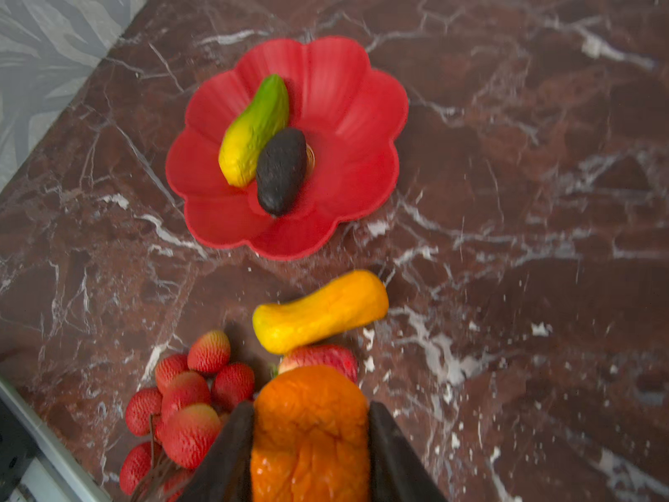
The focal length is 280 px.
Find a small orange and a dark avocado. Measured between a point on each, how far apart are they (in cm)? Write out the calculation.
Small orange: at (310, 459), depth ≈ 7.5 cm
Dark avocado: at (282, 159), depth ≈ 28.3 cm
Gap in the image plane ≈ 14.0 cm
Depth gap = 28.3 - 7.5 = 20.8 cm
Total distance = sqrt(gap in the image plane^2 + depth gap^2) = sqrt(14.0^2 + 20.8^2) = 25.1 cm
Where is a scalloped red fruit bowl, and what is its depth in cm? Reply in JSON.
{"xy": [349, 107], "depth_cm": 32.0}
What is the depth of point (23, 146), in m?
0.51
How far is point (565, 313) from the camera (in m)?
0.23
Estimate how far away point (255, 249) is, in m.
0.26
